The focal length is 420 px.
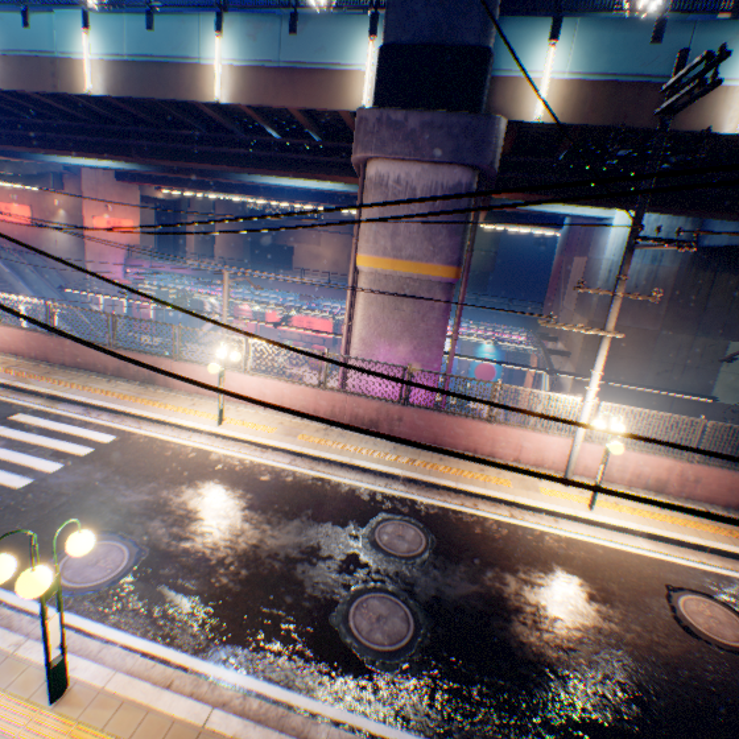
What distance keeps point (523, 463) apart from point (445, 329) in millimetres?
4552

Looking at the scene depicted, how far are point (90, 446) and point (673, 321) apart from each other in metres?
23.9

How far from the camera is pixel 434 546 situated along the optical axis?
8.76 m

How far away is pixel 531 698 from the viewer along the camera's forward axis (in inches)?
240

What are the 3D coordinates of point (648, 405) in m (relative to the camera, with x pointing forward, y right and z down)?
(21.53, 14.00, 1.77)

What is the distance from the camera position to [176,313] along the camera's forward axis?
39.5 metres

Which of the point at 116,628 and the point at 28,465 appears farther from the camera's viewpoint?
the point at 28,465

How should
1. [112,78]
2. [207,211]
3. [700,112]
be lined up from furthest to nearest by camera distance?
[207,211], [112,78], [700,112]

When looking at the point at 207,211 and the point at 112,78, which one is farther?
the point at 207,211

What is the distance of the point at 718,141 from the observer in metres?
12.3

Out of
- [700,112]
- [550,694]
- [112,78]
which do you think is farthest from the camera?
[112,78]

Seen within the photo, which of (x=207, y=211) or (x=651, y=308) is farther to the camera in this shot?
(x=207, y=211)

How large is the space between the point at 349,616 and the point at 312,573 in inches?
42.3

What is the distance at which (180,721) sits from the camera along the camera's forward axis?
16.6 ft

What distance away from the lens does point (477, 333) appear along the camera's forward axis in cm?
3411

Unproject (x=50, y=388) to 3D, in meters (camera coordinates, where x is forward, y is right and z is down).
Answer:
(13.03, -9.93, 0.57)

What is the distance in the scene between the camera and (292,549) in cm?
818

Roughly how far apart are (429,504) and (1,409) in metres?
12.1

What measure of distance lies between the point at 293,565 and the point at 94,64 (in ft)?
57.3

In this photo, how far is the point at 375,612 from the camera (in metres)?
7.08

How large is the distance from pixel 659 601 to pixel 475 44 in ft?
44.5

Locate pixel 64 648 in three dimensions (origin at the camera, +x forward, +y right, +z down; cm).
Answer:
(504, -359, 326)

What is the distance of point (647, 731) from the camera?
5.88 m
